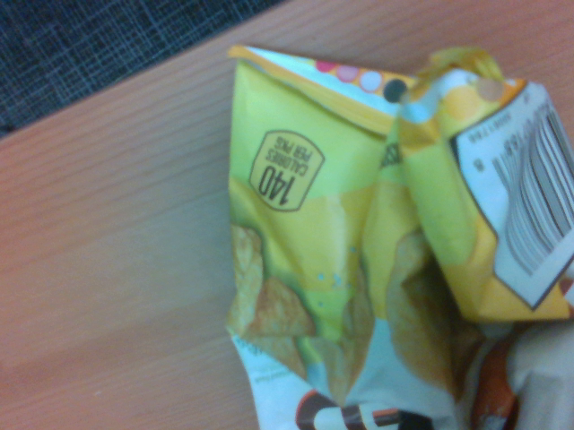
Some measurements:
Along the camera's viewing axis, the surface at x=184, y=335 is 160mm out.
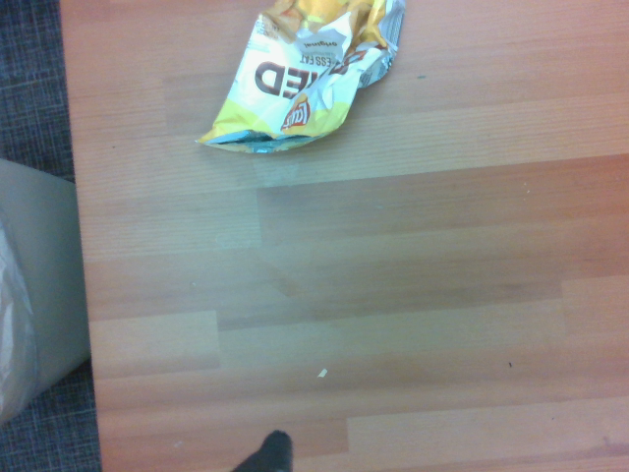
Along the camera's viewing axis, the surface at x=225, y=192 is 428mm out.
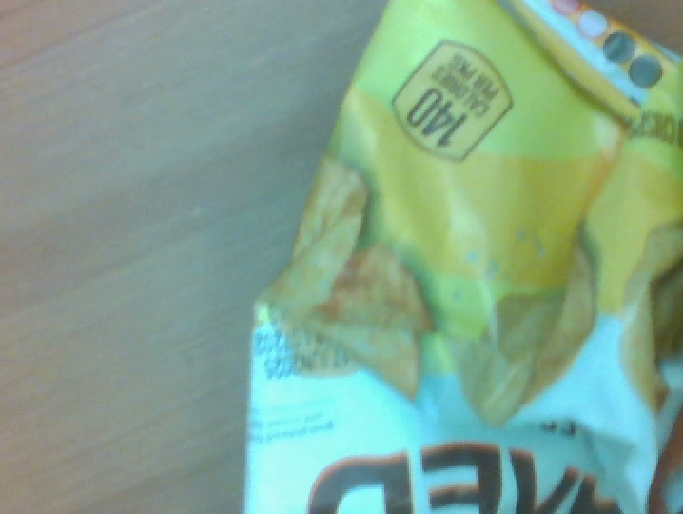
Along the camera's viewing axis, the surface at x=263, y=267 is 210mm out.
